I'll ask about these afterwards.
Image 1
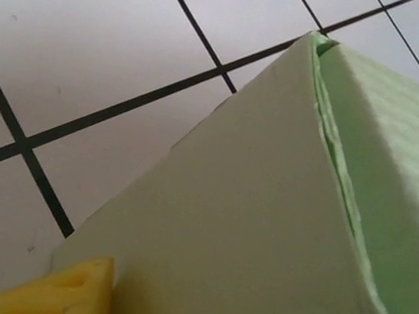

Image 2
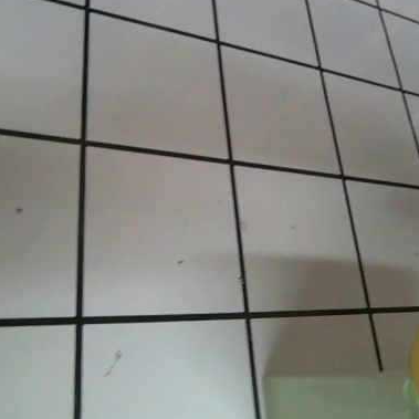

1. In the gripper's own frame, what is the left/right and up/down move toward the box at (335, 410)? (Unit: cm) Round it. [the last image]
7cm to the right; 12cm down.
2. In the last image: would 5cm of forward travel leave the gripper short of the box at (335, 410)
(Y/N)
Y.
